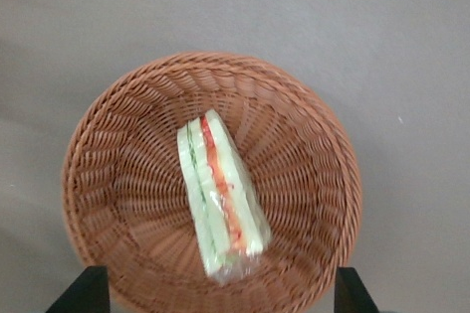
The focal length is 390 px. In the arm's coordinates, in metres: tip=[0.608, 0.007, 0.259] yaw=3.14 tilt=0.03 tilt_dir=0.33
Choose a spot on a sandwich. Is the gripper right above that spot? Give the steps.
Sandwich: at (219, 200)
Going straight down, the gripper lands at: (246, 167)
Offset right in the image ≈ -0.021 m
Offset up in the image ≈ -0.020 m
Image right, in the arm's axes = (cos(yaw), sin(yaw)) = (cos(3.14), sin(3.14)) = (-1.000, 0.002)
Image up, in the arm's axes = (-sin(yaw), cos(yaw)) = (-0.002, -1.000)
Move = offset right · image right + offset up · image up = -0.021 · (-1.000, 0.002) + (-0.020) · (-0.002, -1.000) = (0.021, 0.020) m
Target = tip + move = (0.608, 0.007) + (0.021, 0.020) = (0.629, 0.027) m
Distance to move = √(0.021² + 0.020²) = 0.029 m
Lined up (within 0.02 m)? 0.029 ≥ 0.02, so no
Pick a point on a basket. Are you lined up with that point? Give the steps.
Basket: at (122, 234)
Going straight down, the gripper lands at: (246, 167)
Offset right in the image ≈ -0.140 m
Offset up in the image ≈ -0.086 m
Image right, in the arm's axes = (cos(yaw), sin(yaw)) = (cos(3.14), sin(3.14)) = (-1.000, 0.002)
Image up, in the arm's axes = (-sin(yaw), cos(yaw)) = (-0.002, -1.000)
Move = offset right · image right + offset up · image up = -0.140 · (-1.000, 0.002) + (-0.086) · (-0.002, -1.000) = (0.140, 0.086) m
Target = tip + move = (0.608, 0.007) + (0.140, 0.086) = (0.748, 0.093) m
Distance to move = √(0.140² + 0.086²) = 0.164 m
Lined up (within 0.02 m)? 0.164 ≥ 0.02, so no
